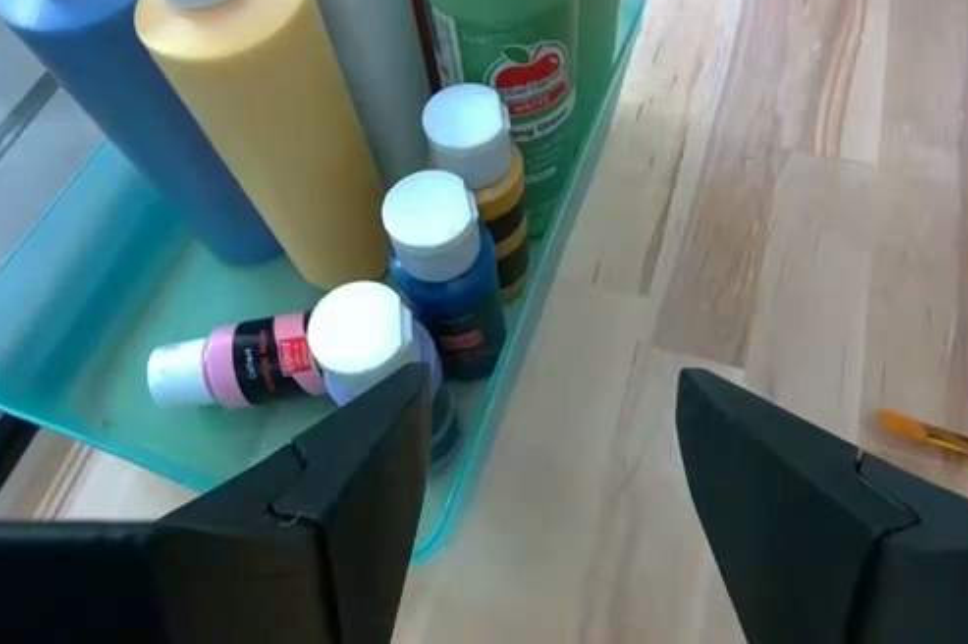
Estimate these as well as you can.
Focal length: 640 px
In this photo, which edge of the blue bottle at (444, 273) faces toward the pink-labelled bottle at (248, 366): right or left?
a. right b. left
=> b.
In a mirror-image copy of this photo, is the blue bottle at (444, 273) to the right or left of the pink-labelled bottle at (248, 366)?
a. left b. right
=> a.
